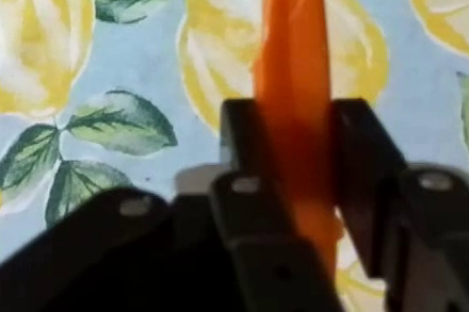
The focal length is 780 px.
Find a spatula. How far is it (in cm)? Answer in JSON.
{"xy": [295, 28], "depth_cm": 16.7}
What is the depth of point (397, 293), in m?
0.13
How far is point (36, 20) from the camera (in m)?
0.31
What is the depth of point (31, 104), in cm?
29.6
